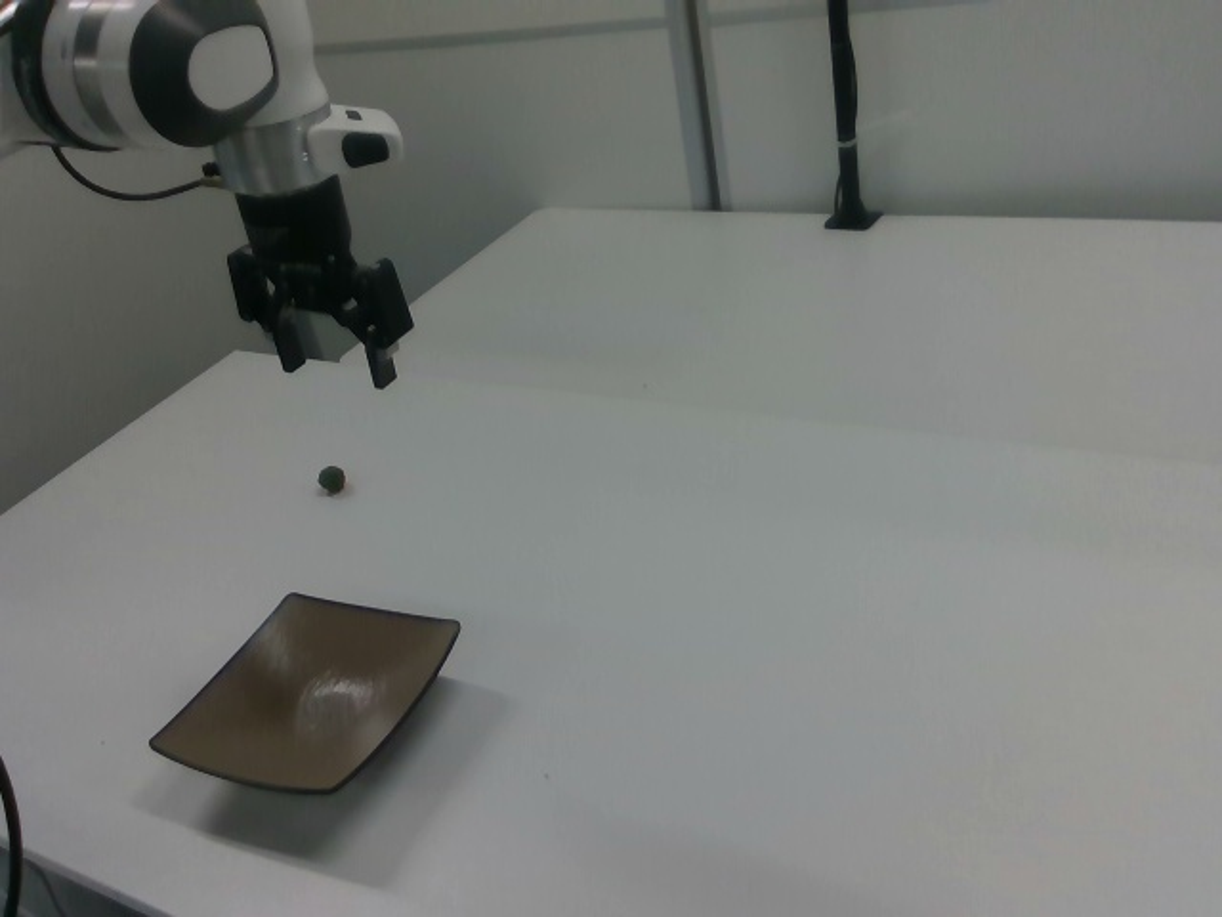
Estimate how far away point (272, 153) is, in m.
0.797
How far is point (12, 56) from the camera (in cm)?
71.1
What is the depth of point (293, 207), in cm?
82.6
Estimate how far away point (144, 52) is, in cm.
67.6
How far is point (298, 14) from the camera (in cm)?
77.7
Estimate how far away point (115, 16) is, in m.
0.685
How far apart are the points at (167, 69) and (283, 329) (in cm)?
28.6
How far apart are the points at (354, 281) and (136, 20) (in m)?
0.244
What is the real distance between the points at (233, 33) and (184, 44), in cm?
3.6
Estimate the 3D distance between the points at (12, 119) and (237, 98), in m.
0.143
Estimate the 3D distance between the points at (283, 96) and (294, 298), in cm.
16.9
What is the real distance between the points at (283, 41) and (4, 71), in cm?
17.0
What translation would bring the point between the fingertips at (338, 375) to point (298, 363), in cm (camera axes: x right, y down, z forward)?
-3.8, -1.1, 1.8
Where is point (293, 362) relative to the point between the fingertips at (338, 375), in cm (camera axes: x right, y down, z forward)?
-4.1, -1.2, 1.2
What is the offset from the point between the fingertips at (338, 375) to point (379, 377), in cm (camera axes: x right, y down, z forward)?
3.9, 0.4, -3.3
